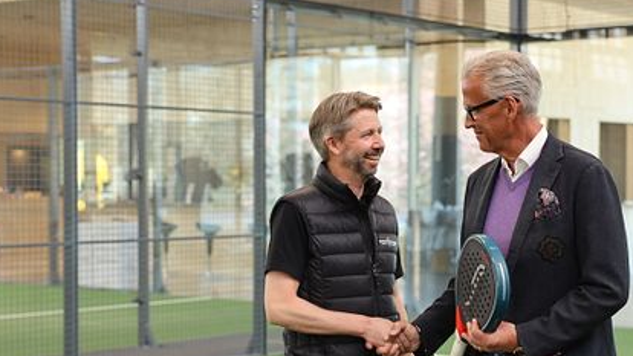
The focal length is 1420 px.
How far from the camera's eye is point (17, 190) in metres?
22.2

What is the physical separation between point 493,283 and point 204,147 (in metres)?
12.4

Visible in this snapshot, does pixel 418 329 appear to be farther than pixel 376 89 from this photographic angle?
No

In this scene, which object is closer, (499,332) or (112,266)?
(499,332)

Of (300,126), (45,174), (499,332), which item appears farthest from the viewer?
(45,174)

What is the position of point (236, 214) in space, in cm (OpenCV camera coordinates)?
(-86, 39, 1535)

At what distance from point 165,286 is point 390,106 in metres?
3.43

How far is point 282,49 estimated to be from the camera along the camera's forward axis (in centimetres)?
1375

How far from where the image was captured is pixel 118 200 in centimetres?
1715

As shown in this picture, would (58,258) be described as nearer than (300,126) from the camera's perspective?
No

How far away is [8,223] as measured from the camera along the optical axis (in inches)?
871

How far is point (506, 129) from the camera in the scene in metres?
3.70

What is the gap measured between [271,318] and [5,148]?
19.4m

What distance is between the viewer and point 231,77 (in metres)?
16.8

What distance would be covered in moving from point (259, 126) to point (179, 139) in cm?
443

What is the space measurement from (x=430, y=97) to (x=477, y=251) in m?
12.3

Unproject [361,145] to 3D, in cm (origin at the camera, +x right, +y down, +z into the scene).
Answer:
(14, -10, 430)

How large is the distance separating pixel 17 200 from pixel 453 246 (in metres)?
8.90

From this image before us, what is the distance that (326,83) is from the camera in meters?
14.7

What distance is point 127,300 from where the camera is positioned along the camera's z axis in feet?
56.4

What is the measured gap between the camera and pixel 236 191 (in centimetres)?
1544

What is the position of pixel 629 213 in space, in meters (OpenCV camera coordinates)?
(3.56, 0.40, 16.01)

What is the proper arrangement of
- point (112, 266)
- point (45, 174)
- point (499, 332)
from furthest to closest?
1. point (45, 174)
2. point (112, 266)
3. point (499, 332)
